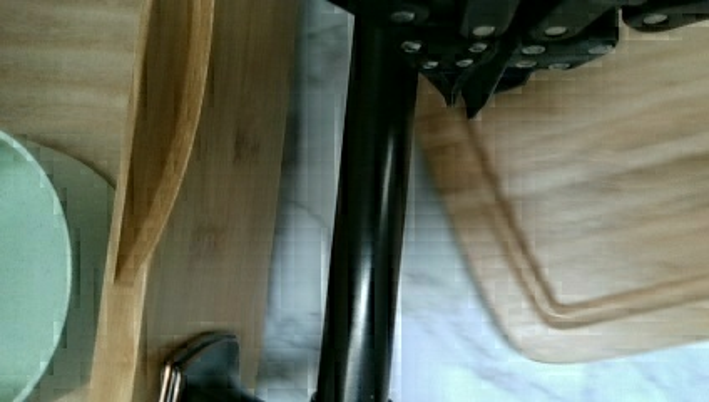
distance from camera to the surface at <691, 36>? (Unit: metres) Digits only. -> 0.216
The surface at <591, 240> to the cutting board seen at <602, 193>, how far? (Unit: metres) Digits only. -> 0.020
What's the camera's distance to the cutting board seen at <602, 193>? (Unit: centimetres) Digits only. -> 21.5
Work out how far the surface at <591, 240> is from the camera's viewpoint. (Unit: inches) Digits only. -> 8.4
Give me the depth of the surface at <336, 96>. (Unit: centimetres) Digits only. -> 25.1
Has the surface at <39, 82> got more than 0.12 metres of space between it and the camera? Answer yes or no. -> Yes
